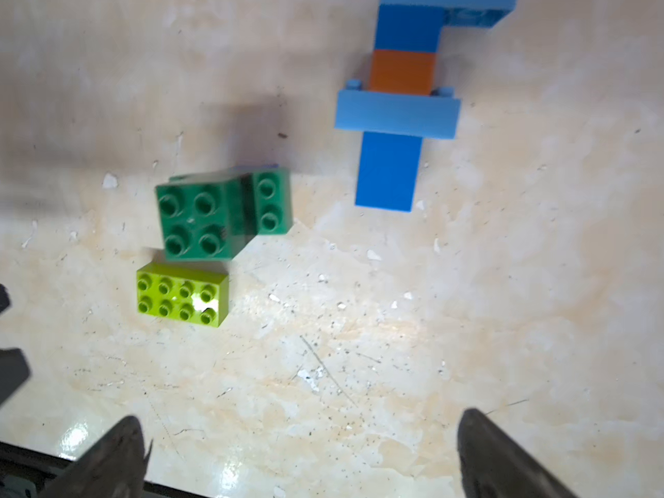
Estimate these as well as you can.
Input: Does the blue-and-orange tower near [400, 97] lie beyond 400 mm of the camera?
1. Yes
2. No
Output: 2
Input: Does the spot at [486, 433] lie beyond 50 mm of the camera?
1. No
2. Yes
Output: 2
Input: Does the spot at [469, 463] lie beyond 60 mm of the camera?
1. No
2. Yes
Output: 2
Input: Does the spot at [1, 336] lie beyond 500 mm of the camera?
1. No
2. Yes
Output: 1
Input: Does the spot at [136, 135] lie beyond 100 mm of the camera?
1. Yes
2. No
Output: 1
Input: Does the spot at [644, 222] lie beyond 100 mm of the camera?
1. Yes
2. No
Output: 1
